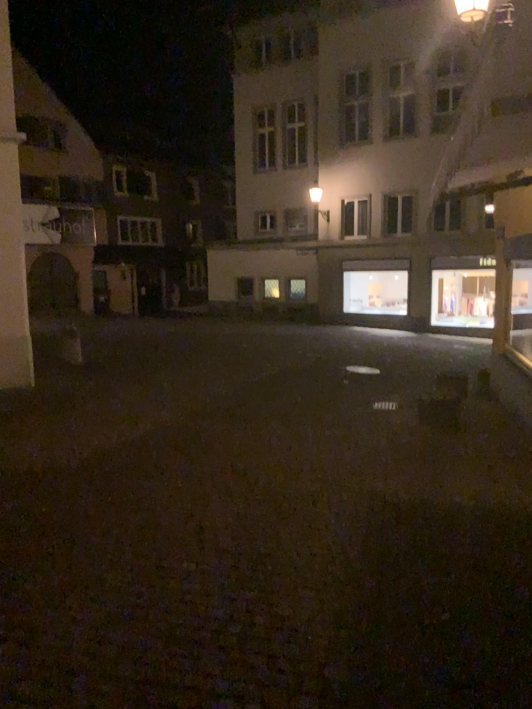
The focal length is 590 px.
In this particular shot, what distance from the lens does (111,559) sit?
11.0 feet

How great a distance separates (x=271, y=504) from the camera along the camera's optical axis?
437 centimetres

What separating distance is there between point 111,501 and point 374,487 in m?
2.05

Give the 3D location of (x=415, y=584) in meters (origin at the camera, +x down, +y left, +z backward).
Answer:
(1.32, -0.84, -3.29)

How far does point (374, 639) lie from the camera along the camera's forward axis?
2730mm

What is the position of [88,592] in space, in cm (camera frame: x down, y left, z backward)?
(124, 88, -297)

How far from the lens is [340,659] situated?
101 inches

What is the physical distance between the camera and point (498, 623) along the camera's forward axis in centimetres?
285

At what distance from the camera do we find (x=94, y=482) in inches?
183

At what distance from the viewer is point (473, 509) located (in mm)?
4355

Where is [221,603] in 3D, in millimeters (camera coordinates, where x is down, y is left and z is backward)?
(1287, 216, -2957)

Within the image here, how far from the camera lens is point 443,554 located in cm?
368

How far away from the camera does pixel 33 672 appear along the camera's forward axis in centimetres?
234

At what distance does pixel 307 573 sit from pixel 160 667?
3.77 feet
